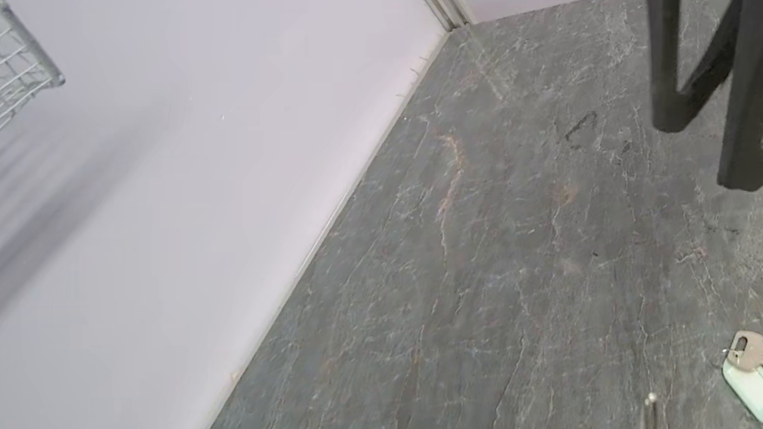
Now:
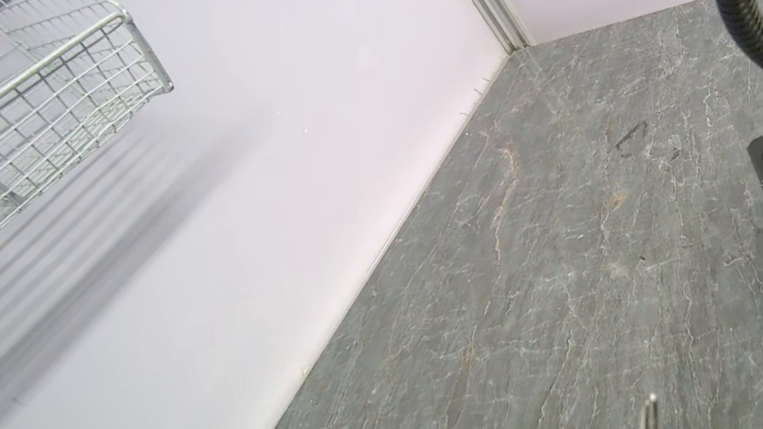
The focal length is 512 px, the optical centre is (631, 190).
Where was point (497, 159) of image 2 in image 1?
[439, 147]
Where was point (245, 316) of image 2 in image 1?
[162, 322]
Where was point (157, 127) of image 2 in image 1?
[43, 118]
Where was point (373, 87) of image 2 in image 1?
[299, 68]
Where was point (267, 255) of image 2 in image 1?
[184, 255]
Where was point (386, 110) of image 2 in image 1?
[315, 93]
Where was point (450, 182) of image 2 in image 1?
[389, 170]
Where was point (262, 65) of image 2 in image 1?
[168, 46]
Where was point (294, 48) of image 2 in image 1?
[205, 26]
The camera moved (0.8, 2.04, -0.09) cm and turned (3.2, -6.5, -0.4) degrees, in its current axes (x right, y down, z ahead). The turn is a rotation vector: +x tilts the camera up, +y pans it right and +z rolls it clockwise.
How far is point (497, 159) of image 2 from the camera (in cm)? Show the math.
In image 1: (439, 147)
Lens distortion: small
Corrected for the turn = (439, 147) rotated by (-3.2, 6.5, 0.4) degrees = (503, 176)
Parallax in y = 176 - 159 = 17 px
Pixels from centre = 176 - 190 = -14 px
Depth = (focal length * move down - pixels from centre * move ahead) / parallax = (512 * 2.04 - (-14) * (-0.09)) / 17 = (1044.48 - 1.26) / 17 = 1043.22 / 17 = 61.4 cm
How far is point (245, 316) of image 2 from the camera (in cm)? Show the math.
In image 1: (162, 322)
Lens distortion: small, but non-square pixels can throw off triangulation
Depth by eye ≈ 50.5 cm
